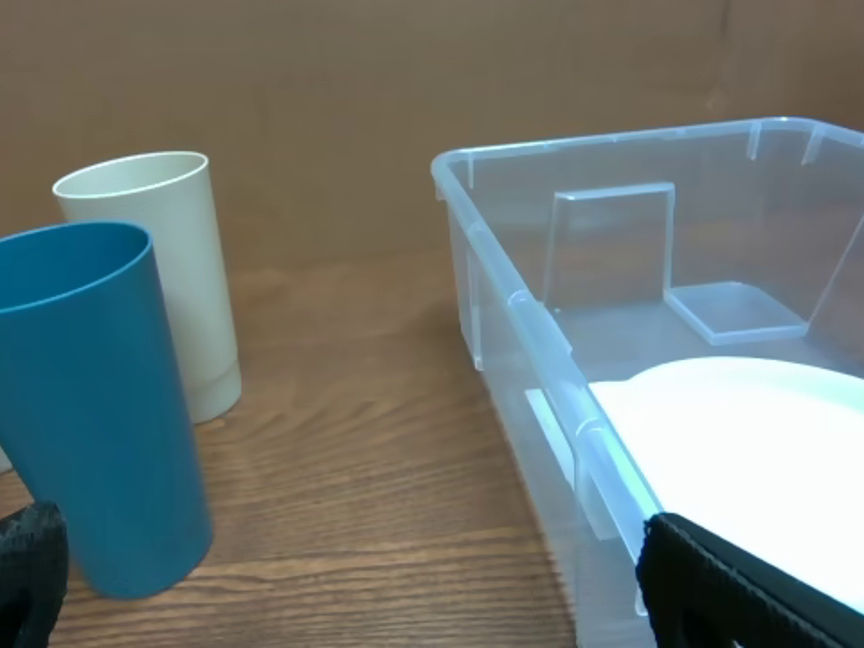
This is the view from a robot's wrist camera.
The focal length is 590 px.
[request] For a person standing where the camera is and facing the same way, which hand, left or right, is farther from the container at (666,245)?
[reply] Left.
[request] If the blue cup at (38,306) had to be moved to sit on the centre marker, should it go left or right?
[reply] Right.
